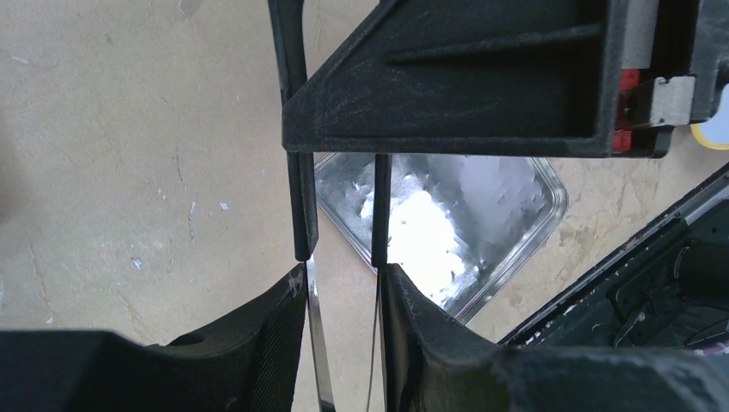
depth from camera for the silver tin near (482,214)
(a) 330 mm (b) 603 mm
(a)
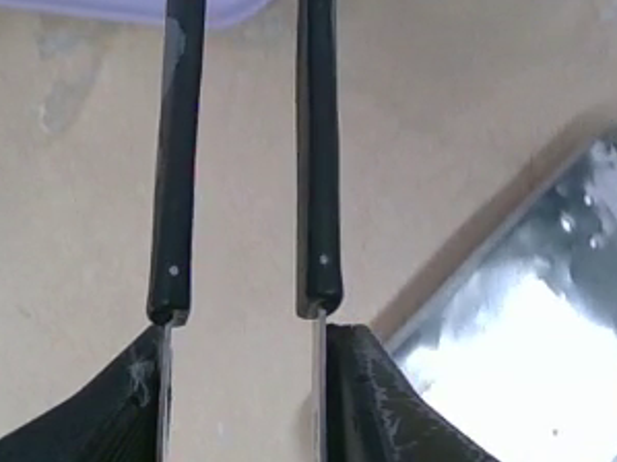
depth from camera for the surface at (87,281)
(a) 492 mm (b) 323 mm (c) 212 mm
(b)
